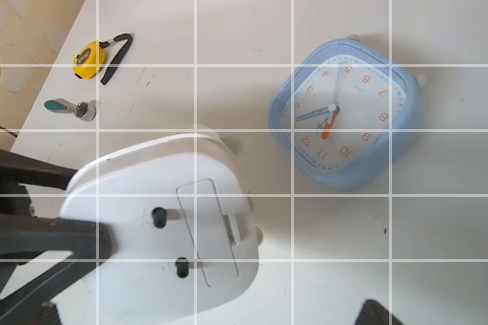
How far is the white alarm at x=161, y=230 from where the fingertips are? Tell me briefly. Estimated at 5 centimeters.
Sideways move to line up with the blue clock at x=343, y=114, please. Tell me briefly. Estimate: 10 centimeters right.
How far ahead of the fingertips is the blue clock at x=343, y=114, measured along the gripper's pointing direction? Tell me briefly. 14 centimeters from the fingertips.
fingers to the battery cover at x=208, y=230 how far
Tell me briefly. Looks like 5 centimeters.
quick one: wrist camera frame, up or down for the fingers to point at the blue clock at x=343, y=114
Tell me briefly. That's a move up.
